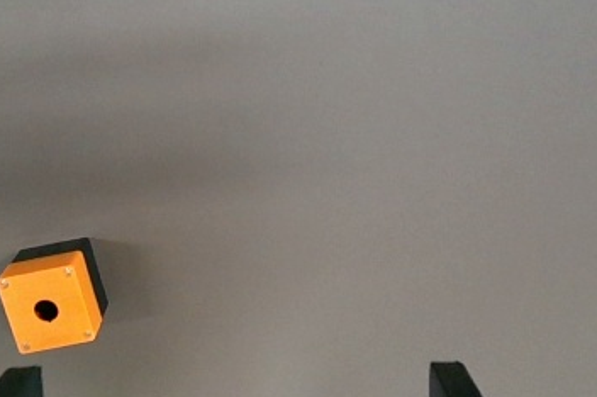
### How about the orange box, does it exceed 5 in across?
(A) No (B) Yes
A

### Estimate the distance between the camera and the orange box.
(A) 16.4 in (B) 23.2 in
B

